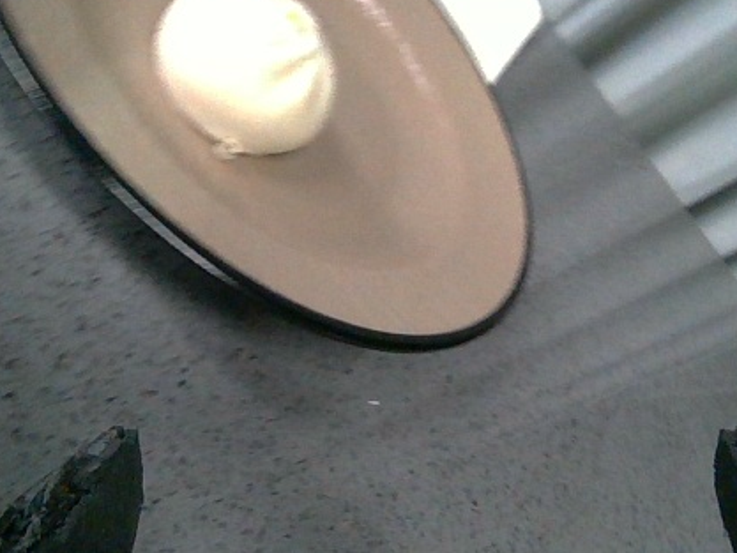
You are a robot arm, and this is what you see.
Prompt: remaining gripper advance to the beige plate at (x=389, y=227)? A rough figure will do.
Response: 0.16 m or so.

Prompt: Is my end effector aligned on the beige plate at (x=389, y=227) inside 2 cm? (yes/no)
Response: No

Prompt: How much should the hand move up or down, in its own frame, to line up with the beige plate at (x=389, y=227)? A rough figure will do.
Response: It's 0.04 m down in the gripper's frame.

